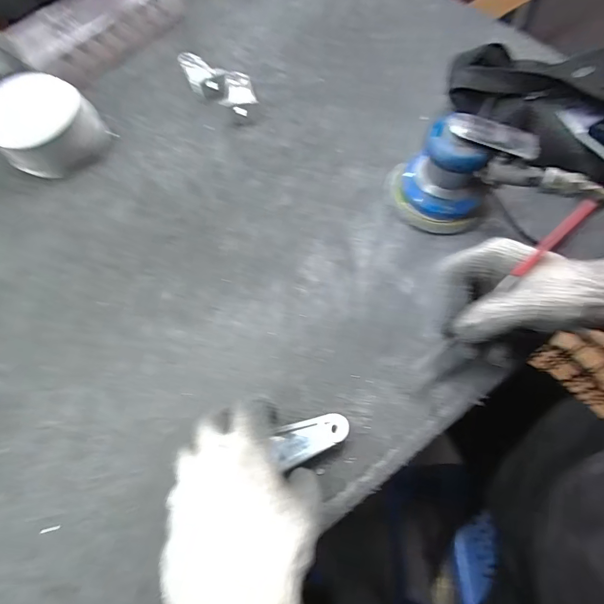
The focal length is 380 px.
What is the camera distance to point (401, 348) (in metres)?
0.383

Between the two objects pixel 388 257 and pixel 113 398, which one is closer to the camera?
pixel 113 398

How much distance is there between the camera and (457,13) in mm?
695

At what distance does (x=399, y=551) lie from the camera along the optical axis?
2.842ft

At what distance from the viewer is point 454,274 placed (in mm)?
314

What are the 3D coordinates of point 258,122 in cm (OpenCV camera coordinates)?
(-6.0, -23.7, 55.4)

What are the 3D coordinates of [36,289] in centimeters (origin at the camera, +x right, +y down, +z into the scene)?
(-29.7, -0.9, 43.3)

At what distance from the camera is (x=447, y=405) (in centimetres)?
35.1

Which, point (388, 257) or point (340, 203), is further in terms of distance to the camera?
point (340, 203)

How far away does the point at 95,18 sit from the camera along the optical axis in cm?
58.7

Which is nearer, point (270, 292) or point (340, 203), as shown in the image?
point (270, 292)

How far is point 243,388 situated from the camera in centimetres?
36.4

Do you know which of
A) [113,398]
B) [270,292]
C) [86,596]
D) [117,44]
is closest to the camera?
[86,596]

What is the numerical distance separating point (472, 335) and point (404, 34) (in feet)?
1.876

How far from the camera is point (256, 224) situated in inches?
18.48

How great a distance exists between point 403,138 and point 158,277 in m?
0.366

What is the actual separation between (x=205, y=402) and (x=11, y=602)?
215mm

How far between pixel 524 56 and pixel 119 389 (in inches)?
24.98

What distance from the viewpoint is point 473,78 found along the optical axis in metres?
0.490

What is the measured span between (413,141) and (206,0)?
44.2cm

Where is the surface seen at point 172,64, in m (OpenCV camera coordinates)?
(-0.194, -0.347, 0.620)

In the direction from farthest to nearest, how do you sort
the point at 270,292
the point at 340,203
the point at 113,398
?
1. the point at 340,203
2. the point at 270,292
3. the point at 113,398

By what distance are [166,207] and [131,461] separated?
0.993ft
